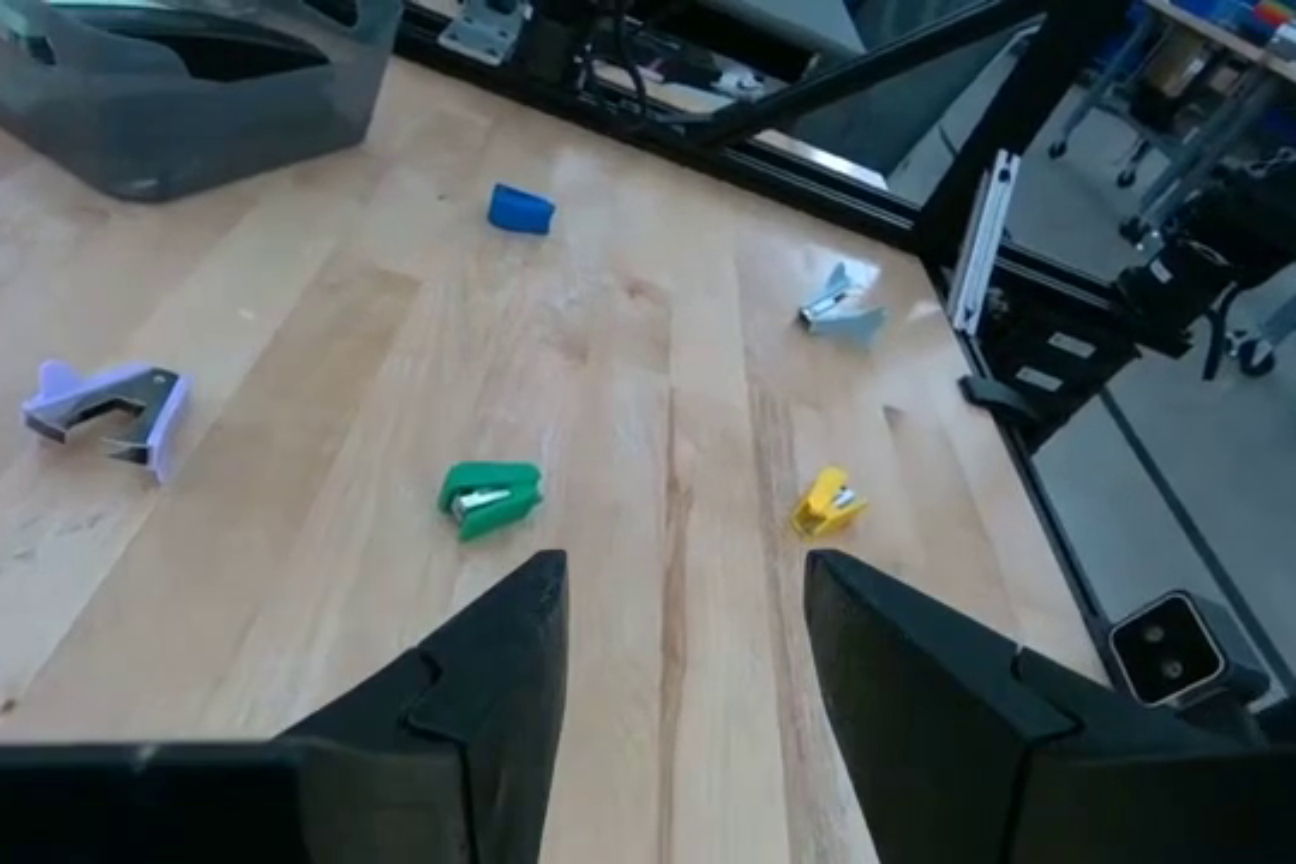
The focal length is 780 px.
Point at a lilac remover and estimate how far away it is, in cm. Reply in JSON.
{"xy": [111, 409], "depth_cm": 27.0}
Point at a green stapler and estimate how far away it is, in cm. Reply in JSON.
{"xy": [490, 495], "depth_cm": 30.1}
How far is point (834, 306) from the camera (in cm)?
51.6
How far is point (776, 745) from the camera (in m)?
0.282
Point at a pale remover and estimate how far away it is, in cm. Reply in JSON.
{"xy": [841, 298], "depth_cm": 52.5}
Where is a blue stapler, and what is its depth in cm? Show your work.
Position in the image: (524, 207)
Edges: (491, 201), (550, 221)
Size in the image = √((550 − 491)² + (221 − 201)²) = 62 px
Physical size ≈ 3.7 cm
Distance from the camera = focal length × physical size ÷ size in the image = 780 × 3.7 ÷ 62 = 46.5 cm
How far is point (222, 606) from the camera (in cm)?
24.7
